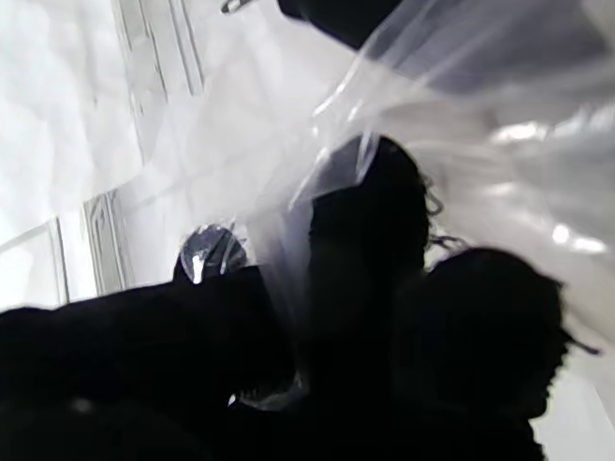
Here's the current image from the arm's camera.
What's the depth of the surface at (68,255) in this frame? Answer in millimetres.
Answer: Close to 588 millimetres.
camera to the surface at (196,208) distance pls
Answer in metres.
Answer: Roughly 0.542 metres.
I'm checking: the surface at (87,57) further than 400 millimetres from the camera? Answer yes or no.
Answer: yes
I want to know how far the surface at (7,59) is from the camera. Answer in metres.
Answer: It's 0.667 metres away.
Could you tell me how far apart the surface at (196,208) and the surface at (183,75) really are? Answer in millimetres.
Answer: They're about 160 millimetres apart.
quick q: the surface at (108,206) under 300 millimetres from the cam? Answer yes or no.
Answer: no
